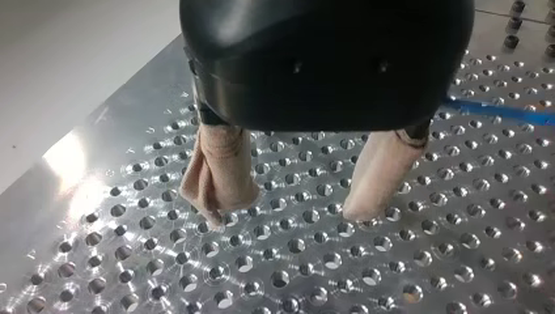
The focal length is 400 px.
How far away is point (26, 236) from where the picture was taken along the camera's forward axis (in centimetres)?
21.7

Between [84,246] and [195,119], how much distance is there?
108 millimetres

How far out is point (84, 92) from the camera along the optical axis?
0.29 m

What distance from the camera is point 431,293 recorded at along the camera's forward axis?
189 millimetres

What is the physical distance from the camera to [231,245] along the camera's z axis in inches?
8.25

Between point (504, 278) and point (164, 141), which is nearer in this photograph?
point (504, 278)

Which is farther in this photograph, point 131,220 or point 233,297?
point 131,220

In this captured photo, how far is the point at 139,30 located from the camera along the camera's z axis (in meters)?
0.35

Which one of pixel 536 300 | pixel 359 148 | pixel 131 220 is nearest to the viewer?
pixel 536 300

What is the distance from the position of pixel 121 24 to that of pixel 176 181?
0.646 ft

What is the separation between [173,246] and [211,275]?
28 mm

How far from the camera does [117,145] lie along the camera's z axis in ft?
0.85

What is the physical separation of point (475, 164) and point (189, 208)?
0.17 metres

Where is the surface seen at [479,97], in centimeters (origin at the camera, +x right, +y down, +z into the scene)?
(13.8, -5.0, 27.8)

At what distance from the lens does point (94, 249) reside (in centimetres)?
21.0

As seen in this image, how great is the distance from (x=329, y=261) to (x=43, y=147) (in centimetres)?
19.7

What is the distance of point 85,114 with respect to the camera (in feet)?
0.92

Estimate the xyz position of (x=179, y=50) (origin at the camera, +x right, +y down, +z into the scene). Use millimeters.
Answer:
(-83, -97, 324)

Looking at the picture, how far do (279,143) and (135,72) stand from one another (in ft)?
0.45

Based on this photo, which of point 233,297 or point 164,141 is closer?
point 233,297

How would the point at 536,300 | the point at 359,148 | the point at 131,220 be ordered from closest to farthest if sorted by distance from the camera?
the point at 536,300, the point at 131,220, the point at 359,148

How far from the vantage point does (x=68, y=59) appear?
32.3 cm

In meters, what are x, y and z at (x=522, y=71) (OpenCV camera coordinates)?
(0.178, -0.072, 0.295)
